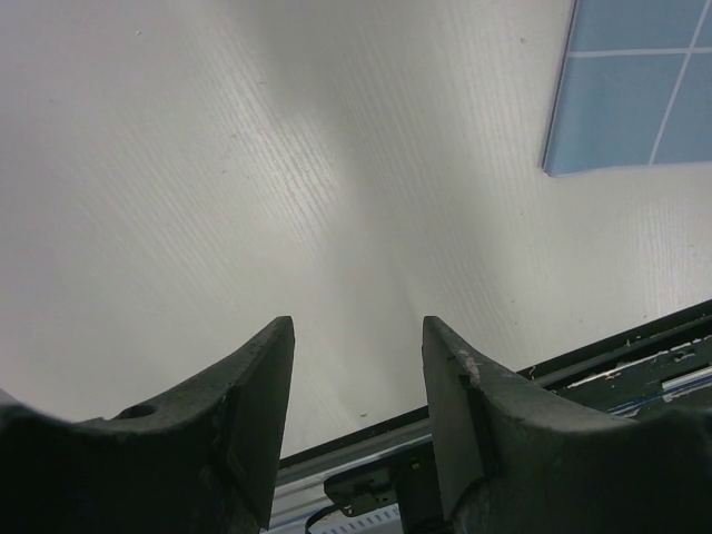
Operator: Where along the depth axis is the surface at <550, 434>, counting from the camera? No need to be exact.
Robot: It's about 5 centimetres away.
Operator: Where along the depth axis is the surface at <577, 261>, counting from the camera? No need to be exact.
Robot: It's about 33 centimetres away.
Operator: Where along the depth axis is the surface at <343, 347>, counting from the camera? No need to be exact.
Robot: It's about 35 centimetres away.
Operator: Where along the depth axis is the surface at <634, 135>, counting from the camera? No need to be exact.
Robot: It's about 28 centimetres away.
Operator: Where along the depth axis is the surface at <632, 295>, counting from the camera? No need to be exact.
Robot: It's about 36 centimetres away.
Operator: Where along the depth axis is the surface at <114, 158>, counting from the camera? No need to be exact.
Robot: It's about 25 centimetres away.
